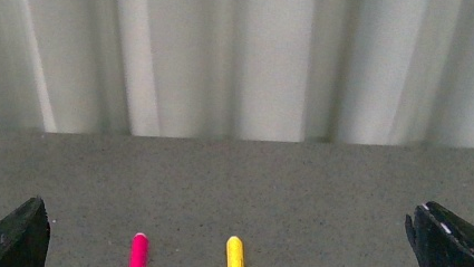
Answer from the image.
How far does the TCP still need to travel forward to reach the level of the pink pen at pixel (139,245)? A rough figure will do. Looks like 25 cm.
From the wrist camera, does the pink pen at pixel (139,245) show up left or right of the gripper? Looks like left.
